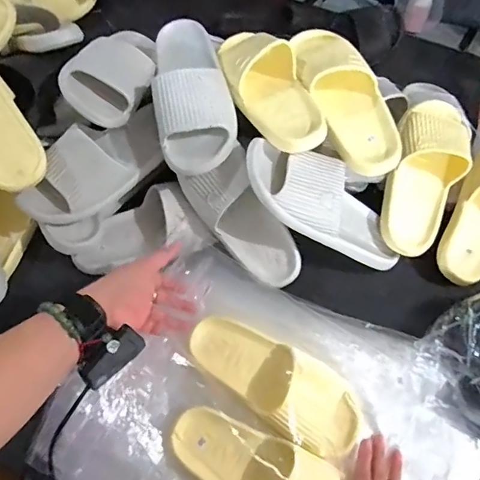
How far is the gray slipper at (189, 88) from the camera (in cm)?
65.2
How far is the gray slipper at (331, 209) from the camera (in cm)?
65.0
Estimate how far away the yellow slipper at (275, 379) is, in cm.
57.7
